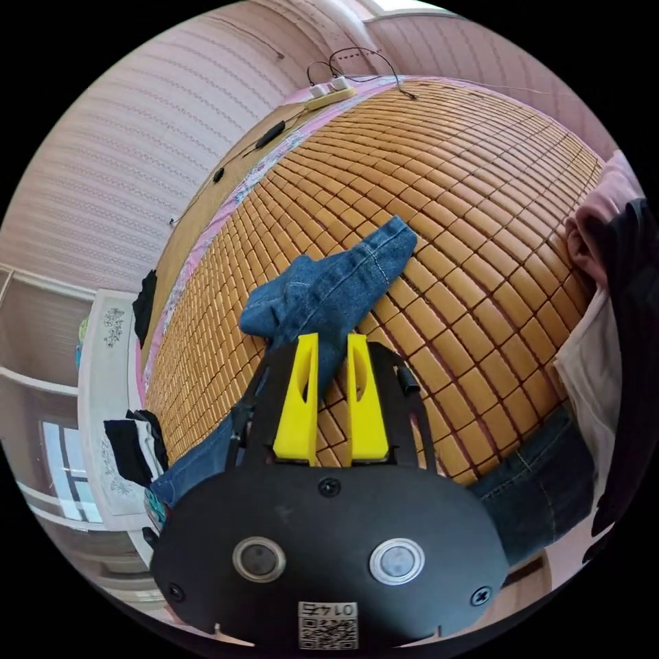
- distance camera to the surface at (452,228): 5.4 inches.
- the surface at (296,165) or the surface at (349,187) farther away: The surface at (296,165).
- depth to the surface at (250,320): 8.5 inches.
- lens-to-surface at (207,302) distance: 14.0 inches.
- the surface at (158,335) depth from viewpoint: 24.1 inches.
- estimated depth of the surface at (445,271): 5.5 inches.
